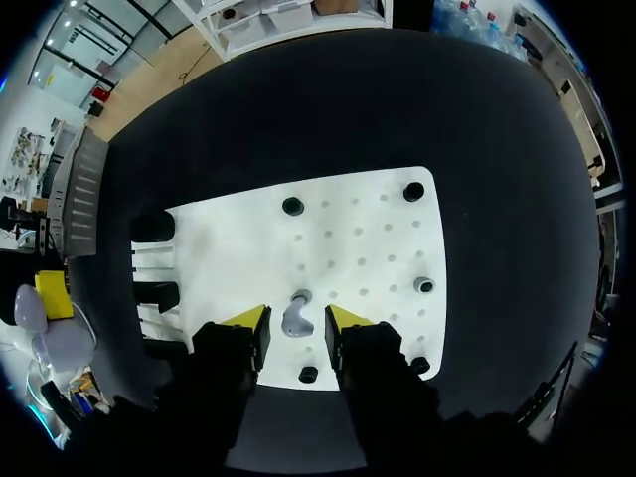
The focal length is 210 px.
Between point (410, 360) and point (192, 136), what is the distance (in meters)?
0.28

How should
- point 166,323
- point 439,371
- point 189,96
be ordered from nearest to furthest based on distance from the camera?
point 439,371 < point 166,323 < point 189,96

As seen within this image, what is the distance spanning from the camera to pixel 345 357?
0.08 metres

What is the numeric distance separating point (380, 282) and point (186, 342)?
0.582 ft

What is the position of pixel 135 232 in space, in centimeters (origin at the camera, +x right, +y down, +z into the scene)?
(-15.6, 0.0, 14.7)

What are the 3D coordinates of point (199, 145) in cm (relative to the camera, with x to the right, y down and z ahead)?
(-10.6, -8.6, 17.9)

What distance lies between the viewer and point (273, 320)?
0.14 m

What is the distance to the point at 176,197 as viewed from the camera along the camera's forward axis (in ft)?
0.59

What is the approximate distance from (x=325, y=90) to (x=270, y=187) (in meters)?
0.10

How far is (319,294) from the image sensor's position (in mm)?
133

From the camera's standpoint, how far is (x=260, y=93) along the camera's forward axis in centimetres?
16.9

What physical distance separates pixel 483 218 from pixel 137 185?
1.189 feet

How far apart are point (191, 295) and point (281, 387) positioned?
10.7 centimetres

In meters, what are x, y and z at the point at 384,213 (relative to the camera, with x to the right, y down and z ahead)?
(0.051, -0.012, 0.129)

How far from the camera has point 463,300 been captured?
11.7 cm

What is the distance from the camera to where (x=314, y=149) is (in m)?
0.15

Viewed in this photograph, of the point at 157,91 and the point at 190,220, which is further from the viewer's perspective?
the point at 157,91

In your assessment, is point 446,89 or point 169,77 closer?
point 446,89

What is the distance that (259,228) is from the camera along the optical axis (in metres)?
0.15

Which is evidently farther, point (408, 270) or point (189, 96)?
point (189, 96)

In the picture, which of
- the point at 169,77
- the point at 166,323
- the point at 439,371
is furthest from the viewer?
the point at 169,77

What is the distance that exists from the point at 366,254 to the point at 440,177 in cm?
8.3

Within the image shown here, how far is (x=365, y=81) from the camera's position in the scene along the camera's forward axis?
14.7cm
